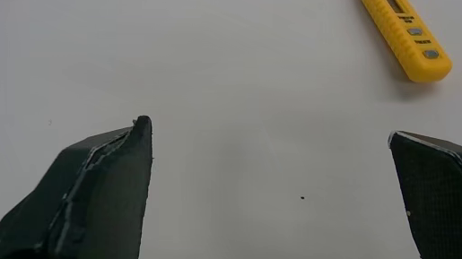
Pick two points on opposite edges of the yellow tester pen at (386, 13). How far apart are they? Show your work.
Actual size ≈ 2.1 cm
Endpoints: (374, 21), (407, 0)
Apparent size = √((407 - 374)² + (21 - 0)²) = 39 px
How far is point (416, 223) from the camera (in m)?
0.086
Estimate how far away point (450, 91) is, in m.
0.162
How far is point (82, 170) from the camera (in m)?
0.064
